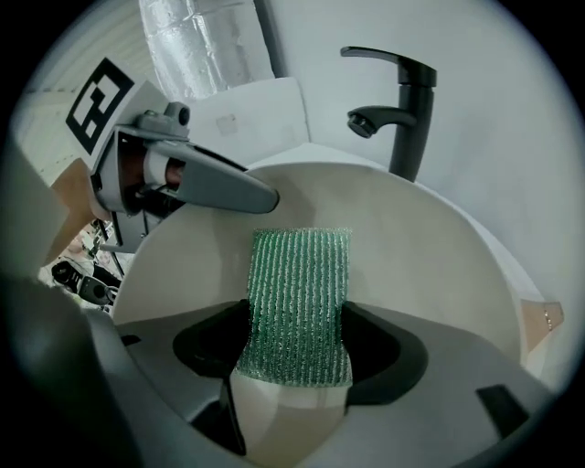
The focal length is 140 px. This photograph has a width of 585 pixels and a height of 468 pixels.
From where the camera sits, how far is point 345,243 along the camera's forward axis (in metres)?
0.096

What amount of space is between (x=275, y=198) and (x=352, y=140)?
31.0 cm

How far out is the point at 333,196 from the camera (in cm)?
14.8

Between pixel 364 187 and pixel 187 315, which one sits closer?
pixel 187 315

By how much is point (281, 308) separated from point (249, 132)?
0.465 meters

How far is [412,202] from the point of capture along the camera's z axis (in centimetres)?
12.0

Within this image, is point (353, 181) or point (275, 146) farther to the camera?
point (275, 146)

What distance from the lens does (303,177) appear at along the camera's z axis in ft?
0.453

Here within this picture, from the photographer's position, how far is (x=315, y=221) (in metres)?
0.159

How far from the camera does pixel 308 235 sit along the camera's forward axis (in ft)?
0.331

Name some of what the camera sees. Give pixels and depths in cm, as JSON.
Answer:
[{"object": "scrubber", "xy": [300, 292], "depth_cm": 8.7}]

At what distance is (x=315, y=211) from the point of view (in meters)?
0.155

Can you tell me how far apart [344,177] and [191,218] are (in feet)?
0.510

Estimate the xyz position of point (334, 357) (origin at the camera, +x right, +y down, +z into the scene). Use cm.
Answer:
(2.5, 7.8, 6.8)

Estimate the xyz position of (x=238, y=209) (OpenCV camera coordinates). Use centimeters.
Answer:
(-3.9, -1.7, 9.2)

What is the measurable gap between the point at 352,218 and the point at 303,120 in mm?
432

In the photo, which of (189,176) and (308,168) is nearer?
(189,176)

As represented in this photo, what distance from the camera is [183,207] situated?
96mm
